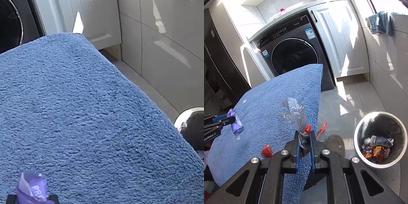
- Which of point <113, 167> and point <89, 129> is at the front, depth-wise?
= point <113, 167>
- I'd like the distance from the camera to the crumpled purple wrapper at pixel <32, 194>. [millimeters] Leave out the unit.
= 98
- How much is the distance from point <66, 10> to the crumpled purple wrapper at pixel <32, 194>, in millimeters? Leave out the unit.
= 936
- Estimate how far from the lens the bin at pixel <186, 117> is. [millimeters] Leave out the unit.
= 550
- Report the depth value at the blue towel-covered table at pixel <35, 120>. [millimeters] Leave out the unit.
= 264
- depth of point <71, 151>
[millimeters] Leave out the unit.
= 226
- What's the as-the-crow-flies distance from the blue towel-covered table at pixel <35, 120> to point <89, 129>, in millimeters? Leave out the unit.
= 73
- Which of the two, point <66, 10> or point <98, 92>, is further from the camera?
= point <66, 10>
